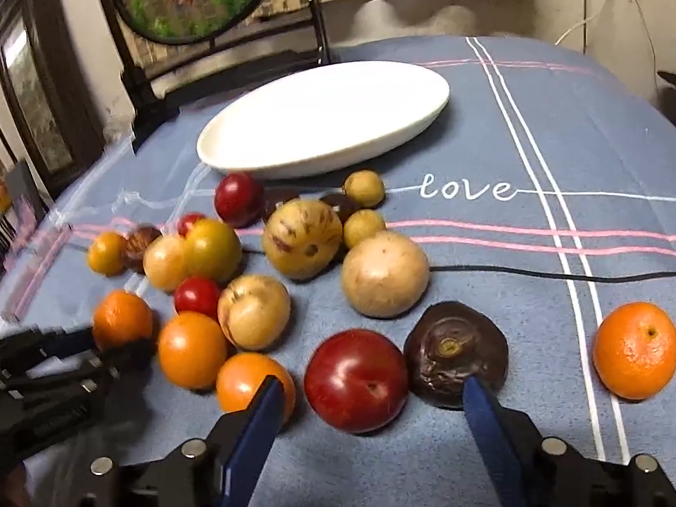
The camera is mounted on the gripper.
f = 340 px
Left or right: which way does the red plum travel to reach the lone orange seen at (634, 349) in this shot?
right

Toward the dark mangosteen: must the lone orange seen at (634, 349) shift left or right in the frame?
left

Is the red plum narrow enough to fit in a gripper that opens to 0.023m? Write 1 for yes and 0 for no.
0

